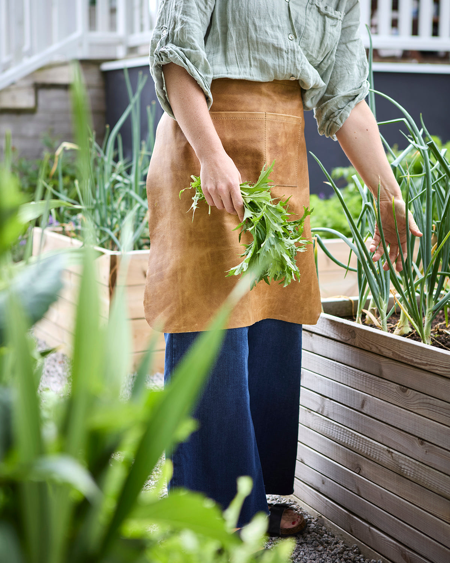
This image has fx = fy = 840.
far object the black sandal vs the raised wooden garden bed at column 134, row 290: the raised wooden garden bed
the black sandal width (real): 0.09 m
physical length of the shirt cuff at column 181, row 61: 0.16 m
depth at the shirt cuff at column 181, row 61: 1.68 m
